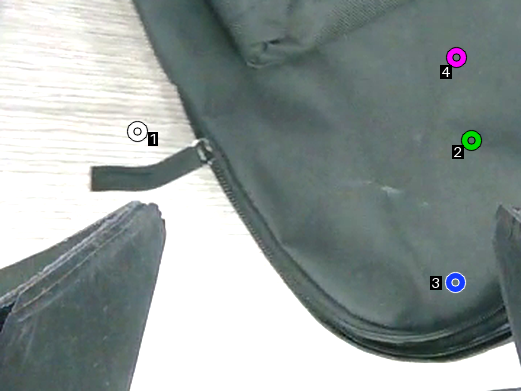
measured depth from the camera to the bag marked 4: 292 millimetres.
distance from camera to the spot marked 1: 297 millimetres.
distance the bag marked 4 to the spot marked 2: 46 millimetres.
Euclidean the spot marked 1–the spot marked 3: 186 millimetres.
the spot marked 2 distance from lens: 301 millimetres.
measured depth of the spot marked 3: 305 millimetres.
